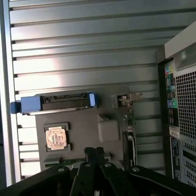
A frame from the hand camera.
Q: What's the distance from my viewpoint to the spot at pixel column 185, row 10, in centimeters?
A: Around 38.1 centimeters
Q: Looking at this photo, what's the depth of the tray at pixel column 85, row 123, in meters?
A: Around 0.360 meters
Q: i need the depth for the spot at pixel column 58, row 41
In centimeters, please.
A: Around 36.9 centimeters
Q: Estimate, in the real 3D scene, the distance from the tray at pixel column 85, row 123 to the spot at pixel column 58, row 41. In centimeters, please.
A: Around 19.8 centimeters
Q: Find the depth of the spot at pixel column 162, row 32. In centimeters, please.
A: Around 38.1 centimeters
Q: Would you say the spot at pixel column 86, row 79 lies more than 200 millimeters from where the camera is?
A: Yep
